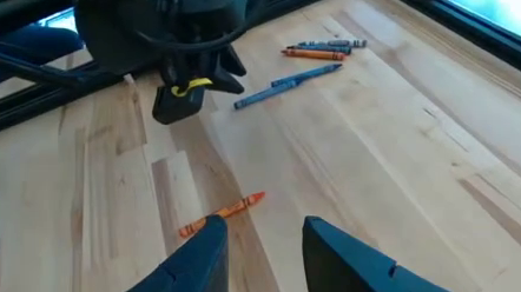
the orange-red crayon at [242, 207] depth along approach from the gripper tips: 24 cm
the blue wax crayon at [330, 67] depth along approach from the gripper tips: 40 cm
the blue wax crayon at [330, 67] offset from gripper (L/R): 11 cm to the right
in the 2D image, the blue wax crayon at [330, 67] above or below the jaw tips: above
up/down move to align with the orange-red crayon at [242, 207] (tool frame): 11 cm down
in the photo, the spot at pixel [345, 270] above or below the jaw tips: below
